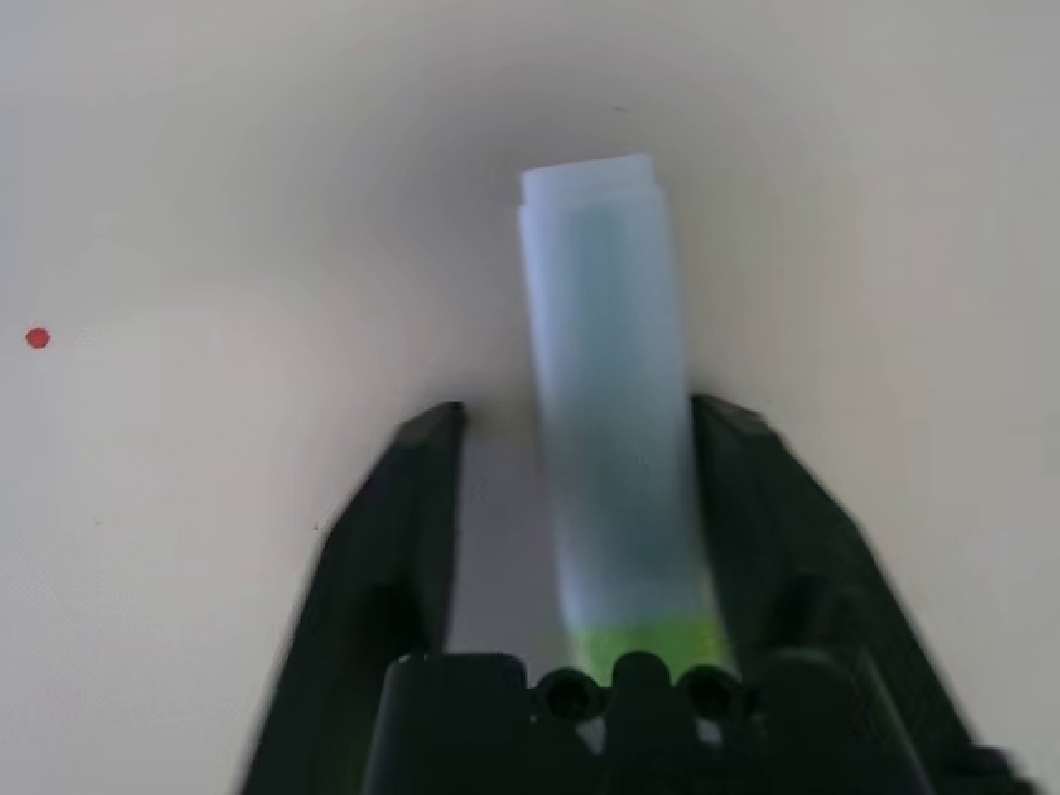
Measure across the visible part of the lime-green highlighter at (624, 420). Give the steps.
Actual span ~ 2.6 cm
Endpoints: (542, 431), (689, 412)
Span in the image = sqrt((689 - 542)**2 + (431 - 412)**2) = 148 px
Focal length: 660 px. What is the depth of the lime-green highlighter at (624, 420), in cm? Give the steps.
Distance from the camera = focal length * actual span / span in the image = 660 * 2.6 / 148 = 11.6 cm
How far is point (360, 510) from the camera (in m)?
0.086
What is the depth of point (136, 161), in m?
0.122
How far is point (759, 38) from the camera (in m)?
0.116
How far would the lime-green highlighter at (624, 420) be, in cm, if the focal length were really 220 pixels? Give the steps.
Distance from the camera = focal length * actual span / span in the image = 220 * 2.6 / 148 = 3.9 cm
